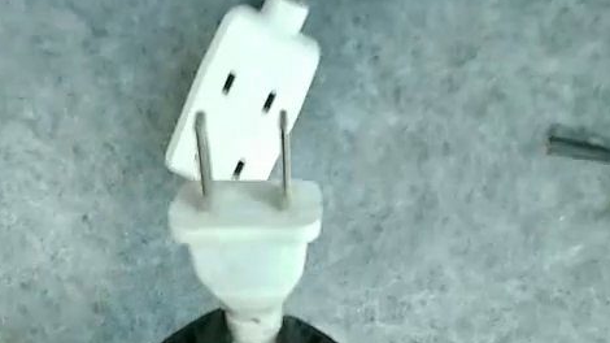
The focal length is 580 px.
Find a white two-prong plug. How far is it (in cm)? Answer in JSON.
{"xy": [248, 231], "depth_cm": 10.8}
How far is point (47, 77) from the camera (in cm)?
17.7
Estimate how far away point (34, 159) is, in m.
0.190
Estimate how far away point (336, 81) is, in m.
0.173
